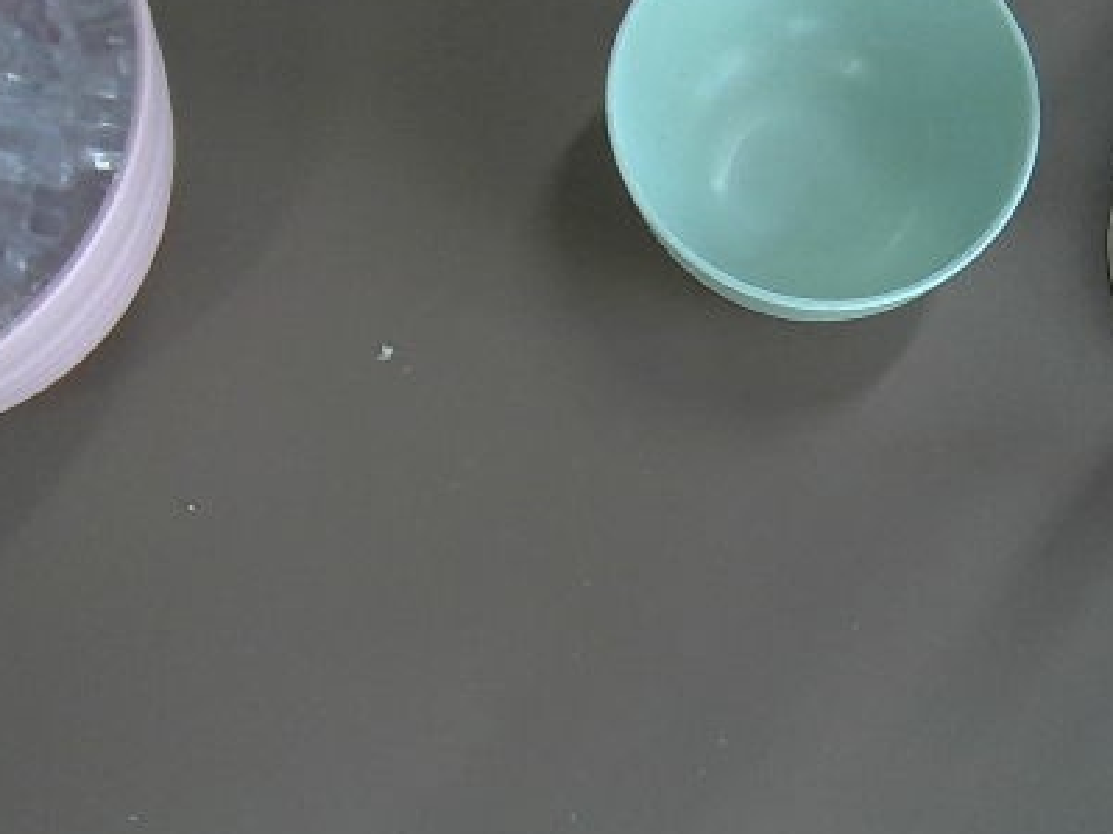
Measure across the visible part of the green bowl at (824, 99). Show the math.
Real size: about 13.2 cm
Edge pixels: (609, 129), (1036, 129)
Size in the image = 1036 - 609 = 427 px
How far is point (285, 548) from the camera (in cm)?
42.5
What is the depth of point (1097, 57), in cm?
46.5
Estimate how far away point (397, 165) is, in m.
0.445
